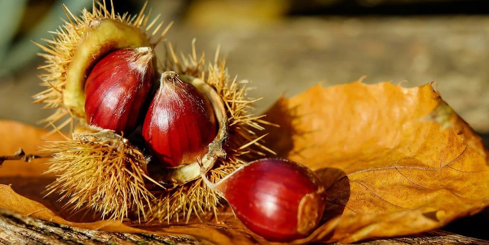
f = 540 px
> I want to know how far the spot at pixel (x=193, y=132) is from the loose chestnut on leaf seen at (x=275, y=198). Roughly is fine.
4 cm
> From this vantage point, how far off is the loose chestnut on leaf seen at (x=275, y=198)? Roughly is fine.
15 cm
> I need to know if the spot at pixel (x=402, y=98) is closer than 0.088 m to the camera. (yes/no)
no
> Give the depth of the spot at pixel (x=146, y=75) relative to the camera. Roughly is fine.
17 cm
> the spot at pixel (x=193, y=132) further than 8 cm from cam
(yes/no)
yes
